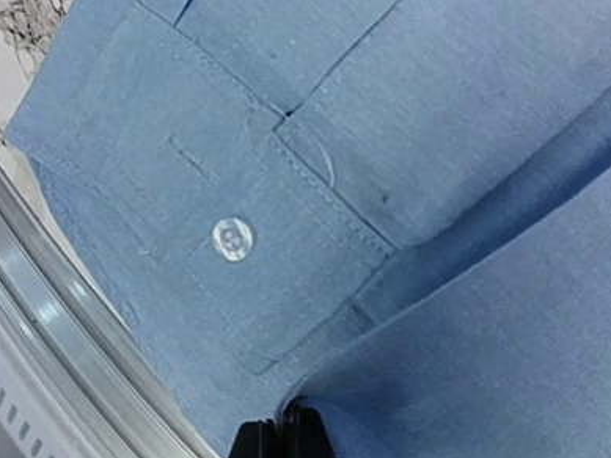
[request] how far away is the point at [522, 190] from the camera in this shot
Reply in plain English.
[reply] Looking through the camera, the point at [522, 190] is about 0.116 m away.
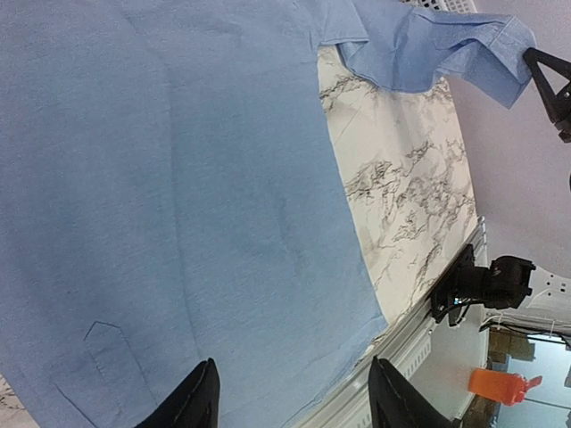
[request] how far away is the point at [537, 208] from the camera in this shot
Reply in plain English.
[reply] Looking through the camera, the point at [537, 208] is about 0.511 m away.
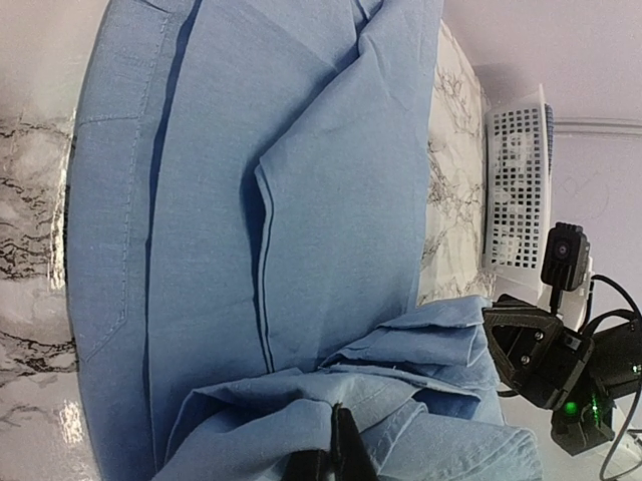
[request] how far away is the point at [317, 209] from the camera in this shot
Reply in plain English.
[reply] Looking through the camera, the point at [317, 209] is about 0.173 m away.
